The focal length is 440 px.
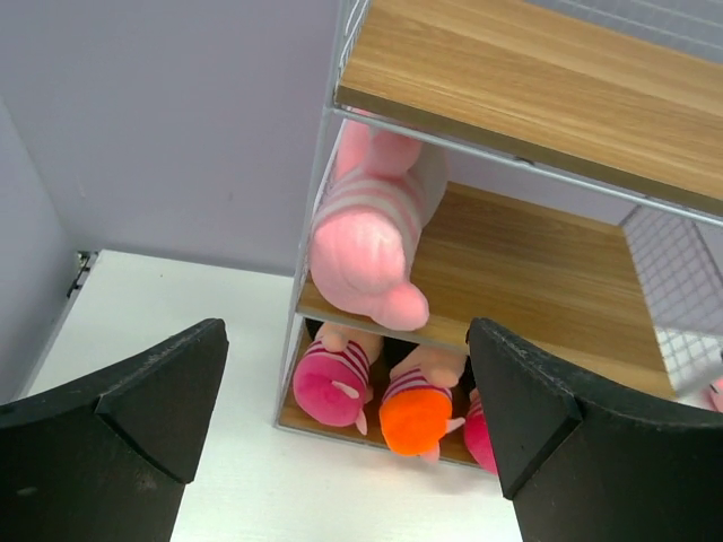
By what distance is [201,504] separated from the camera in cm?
43.9

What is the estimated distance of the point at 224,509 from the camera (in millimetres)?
440

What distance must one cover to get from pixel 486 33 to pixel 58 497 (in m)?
0.288

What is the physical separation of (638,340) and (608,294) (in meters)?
0.047

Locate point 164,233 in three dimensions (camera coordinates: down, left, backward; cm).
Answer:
(-5.7, 26.0, -57.1)

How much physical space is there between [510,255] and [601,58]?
0.538ft

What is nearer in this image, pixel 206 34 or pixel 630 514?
pixel 630 514

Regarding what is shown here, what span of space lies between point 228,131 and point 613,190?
37.4 centimetres

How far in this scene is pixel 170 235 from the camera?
573mm

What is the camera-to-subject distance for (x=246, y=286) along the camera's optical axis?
0.606 meters

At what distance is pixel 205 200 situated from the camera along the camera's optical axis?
20.78 inches

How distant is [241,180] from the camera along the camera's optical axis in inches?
19.80

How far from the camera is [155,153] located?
47.5 centimetres

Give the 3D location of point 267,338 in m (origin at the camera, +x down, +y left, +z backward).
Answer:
(0.078, 0.125, -0.565)

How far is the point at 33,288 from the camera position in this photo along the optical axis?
510 millimetres

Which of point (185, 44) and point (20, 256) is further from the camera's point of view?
point (20, 256)

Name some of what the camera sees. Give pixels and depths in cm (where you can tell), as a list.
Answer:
- pink striped animal (367,237): 23.6 cm
- white wire side wall (327,191)
